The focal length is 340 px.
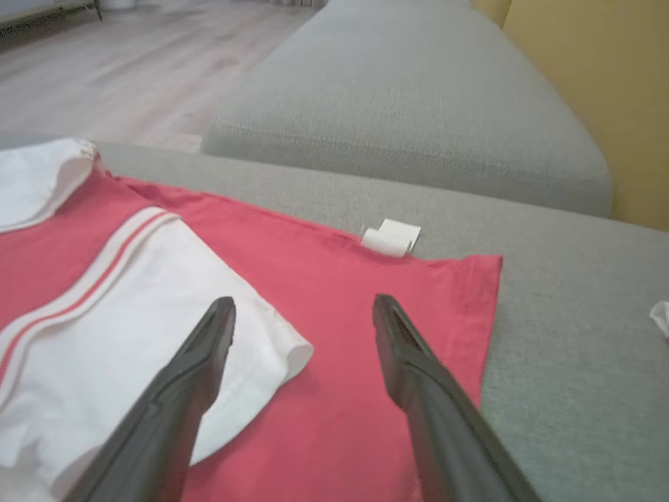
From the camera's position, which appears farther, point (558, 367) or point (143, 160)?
point (143, 160)

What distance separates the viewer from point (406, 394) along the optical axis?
3.12 inches

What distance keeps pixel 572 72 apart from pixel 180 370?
0.86m

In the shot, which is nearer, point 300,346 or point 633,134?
point 300,346

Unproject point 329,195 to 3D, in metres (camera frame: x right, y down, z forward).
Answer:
(-0.005, -0.042, 0.268)

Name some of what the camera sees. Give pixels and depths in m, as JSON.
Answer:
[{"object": "white sleeve", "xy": [82, 349], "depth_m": 0.127}, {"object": "grey sofa seat", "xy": [410, 104], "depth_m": 0.471}]

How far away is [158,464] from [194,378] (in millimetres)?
20

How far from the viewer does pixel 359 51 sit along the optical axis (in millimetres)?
606

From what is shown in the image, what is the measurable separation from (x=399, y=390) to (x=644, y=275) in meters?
0.25

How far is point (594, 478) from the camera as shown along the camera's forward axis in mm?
131

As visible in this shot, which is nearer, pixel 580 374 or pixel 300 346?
pixel 300 346

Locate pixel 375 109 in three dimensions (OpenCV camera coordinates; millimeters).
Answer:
(52, -181, 461)

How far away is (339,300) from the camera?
17.5 cm

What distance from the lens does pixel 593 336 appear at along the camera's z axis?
18.7 centimetres

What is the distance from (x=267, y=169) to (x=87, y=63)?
1929mm

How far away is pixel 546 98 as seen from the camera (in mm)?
551

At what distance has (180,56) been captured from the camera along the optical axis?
68.99 inches

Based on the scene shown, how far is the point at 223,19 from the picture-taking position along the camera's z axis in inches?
97.33
